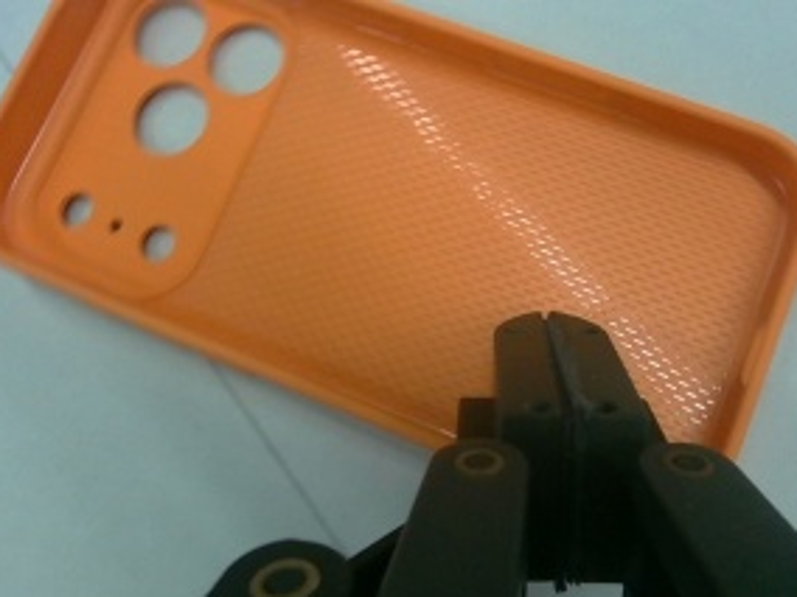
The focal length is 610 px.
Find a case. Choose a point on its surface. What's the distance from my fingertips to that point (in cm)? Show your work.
Where the fingertips would meet: at (538, 371), depth ≈ 11.2 cm
Case: at (458, 180), depth ≈ 12.1 cm
Forward = object depth - fingertip depth = 12.1 - 11.2 = 0.9 cm
Right of the fingertips ≈ -1.5 cm
Down from the fingertips ≈ -3.7 cm
Total distance = sqrt(forward^2 + right^2 + down^2) = sqrt(0.9^2 + (-1.5)^2 + (-3.7)^2) = 4.1 cm
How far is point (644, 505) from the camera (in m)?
0.068
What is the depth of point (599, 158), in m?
0.120
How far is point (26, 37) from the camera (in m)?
0.138
